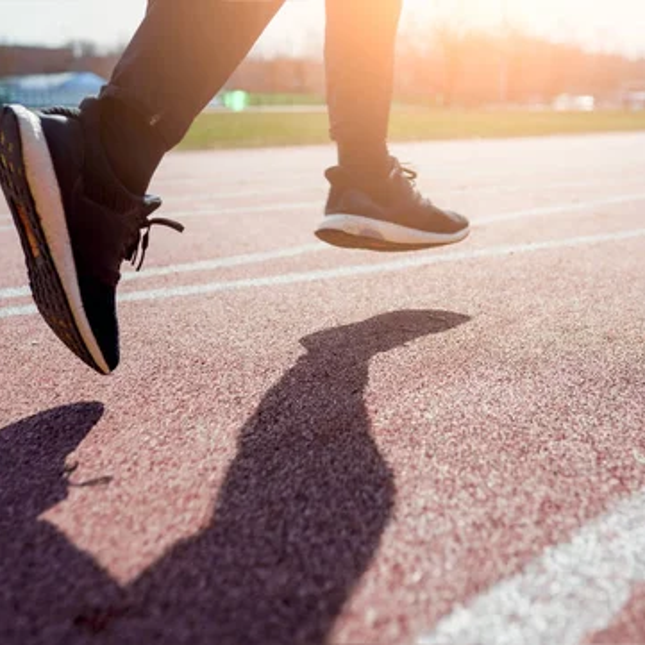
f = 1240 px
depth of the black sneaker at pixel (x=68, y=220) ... 1.2 m
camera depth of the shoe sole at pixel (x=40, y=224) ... 1.2 m
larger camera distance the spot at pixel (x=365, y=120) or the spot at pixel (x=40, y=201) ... the spot at pixel (x=365, y=120)
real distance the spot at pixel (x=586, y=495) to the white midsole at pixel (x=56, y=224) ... 0.6 m
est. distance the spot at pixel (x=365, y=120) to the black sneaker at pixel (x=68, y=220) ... 0.5 m
